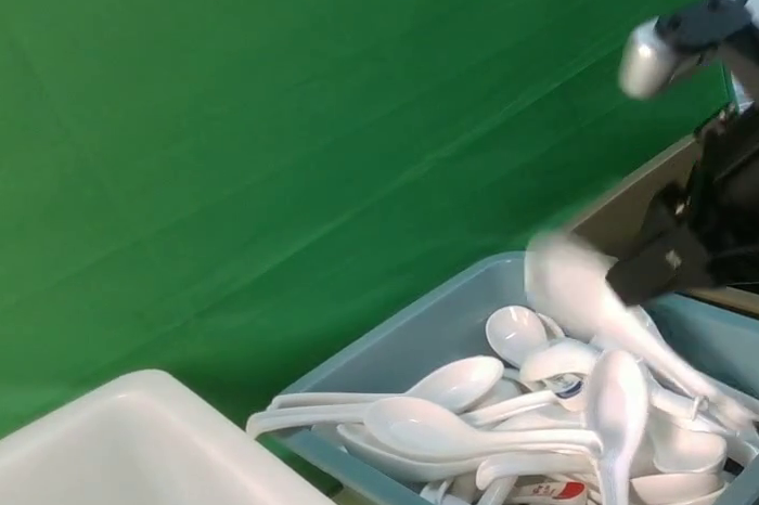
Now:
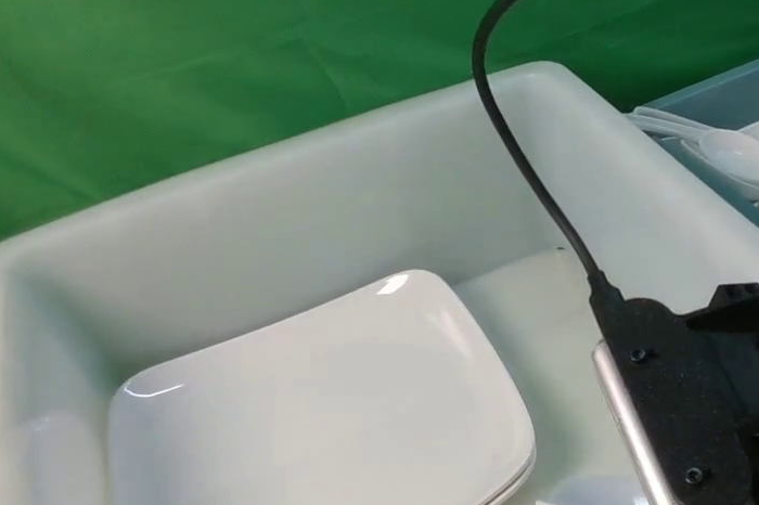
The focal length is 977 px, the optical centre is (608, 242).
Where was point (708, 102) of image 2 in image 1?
[366, 365]
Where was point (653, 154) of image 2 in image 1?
[285, 489]
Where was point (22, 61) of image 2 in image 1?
out of view
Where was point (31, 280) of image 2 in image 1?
out of view
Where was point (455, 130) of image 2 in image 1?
[23, 494]
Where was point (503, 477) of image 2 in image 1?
out of view
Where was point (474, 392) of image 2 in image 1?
out of view
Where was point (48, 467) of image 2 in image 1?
out of view
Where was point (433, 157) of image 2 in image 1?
out of view
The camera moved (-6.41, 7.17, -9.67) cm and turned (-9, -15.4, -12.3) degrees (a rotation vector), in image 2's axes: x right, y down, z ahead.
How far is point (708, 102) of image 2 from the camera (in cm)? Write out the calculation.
Match in image 1: (366, 365)
Lens distortion: small
Corrected for the turn = (366, 365) rotated by (9, 15.4, 12.3) degrees = (629, 185)
Parallax in y = 185 - 102 = 83 px
Pixels from centre = 185 - 242 = -57 px
Depth = (focal length * move down - pixels from centre * move ahead) / parallax = (977 * 7.17 - (-57) * (-9.67)) / 83 = (7005.09 - 551.19) / 83 = 6453.9 / 83 = 77.8 cm
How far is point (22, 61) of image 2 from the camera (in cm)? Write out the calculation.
Match in image 1: out of view, so can't triangulate
Depth by eye: about 59.3 cm
